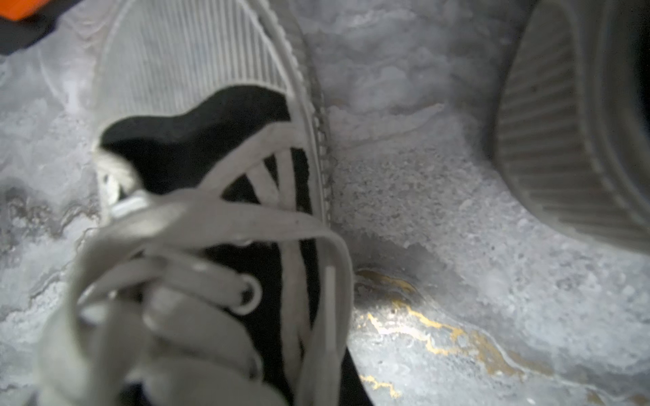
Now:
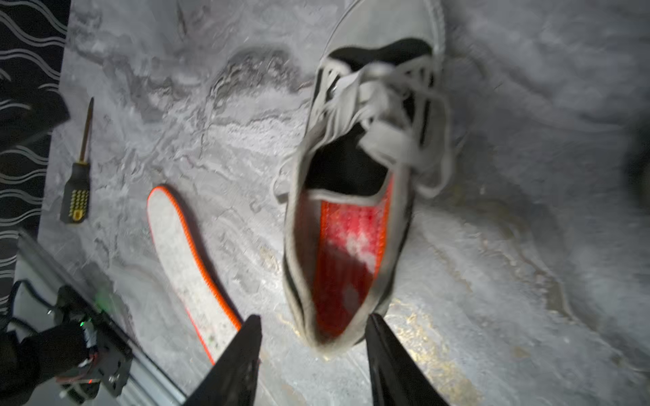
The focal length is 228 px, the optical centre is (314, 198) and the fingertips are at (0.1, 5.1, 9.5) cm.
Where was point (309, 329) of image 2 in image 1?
out of view
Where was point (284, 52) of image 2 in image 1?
[17, 188]
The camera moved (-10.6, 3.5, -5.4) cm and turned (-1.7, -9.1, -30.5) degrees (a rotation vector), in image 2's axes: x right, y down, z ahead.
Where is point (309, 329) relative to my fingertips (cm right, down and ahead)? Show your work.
Match in image 1: out of view, so can't triangulate
Depth: about 13.1 cm
Right of the camera: about -0.3 cm
Down from the camera: about 7.0 cm
From the fingertips = (right, down, depth) - fingertips = (-0.3, 7.0, 13.1) - (0.1, 5.1, 9.5) = (-0.4, 1.9, 3.6) cm
Between the fingers? no
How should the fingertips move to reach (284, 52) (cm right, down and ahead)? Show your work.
Match in image 1: (17, 188)
Lens distortion: small
Corrected for the turn = (17, 188) rotated by (1.7, 9.1, 30.5) degrees = (134, 64)
Disparity in x = 134 - 284 = -150 px
Pixels from centre = 134 - 314 = -180 px
Depth = (focal length * move right - pixels from centre * move ahead) / disparity = (228 * (-10.6) - (-180) * (-5.4)) / (-150) = (-2416.8 - 972) / (-150) = -3388.8 / (-150) = 22.6 cm
Right of the camera: about -3.0 cm
Down from the camera: about -13.6 cm
From the fingertips = (right, down, depth) - fingertips = (-3.0, -13.6, 22.6) - (0.1, 5.1, 9.5) = (-3.1, -18.7, 13.1) cm
Between the fingers? no
